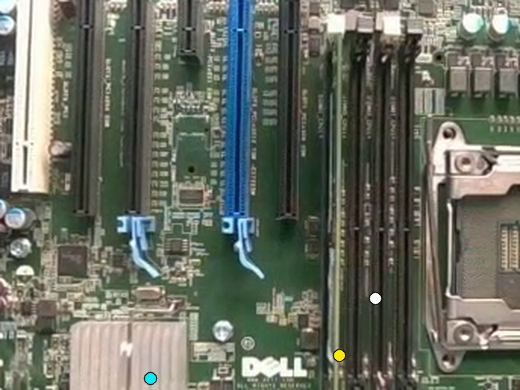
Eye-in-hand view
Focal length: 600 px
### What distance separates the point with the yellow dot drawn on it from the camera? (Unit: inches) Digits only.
9.4

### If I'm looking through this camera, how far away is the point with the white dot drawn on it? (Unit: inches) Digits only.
9.5

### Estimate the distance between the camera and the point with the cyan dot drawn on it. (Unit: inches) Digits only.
9.5

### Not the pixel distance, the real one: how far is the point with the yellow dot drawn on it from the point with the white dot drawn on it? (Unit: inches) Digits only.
1.1

